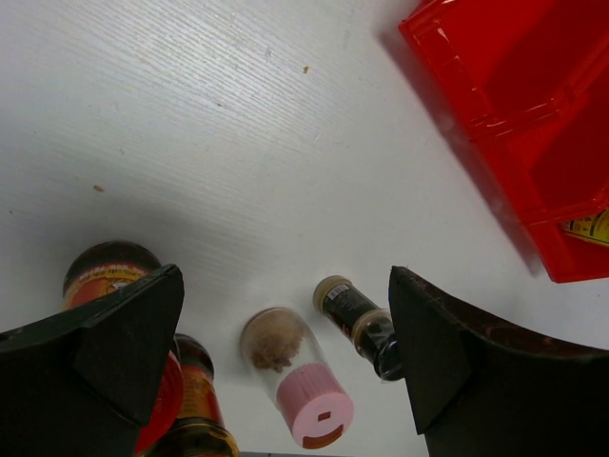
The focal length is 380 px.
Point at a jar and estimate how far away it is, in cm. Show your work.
Location: (280, 347)
Edge pixels: (268, 395), (324, 359)
Size in the image = √((324 − 268)² + (395 − 359)²) = 67 px
Actual size ≈ 4.8 cm
Depth = focal length × actual size / size in the image = 380 × 4.8 / 67 = 27.2 cm
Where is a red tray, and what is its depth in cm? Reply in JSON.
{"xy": [519, 67], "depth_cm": 32.7}
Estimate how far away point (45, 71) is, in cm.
22.4
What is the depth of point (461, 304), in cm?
10.0
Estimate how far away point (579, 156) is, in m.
0.375
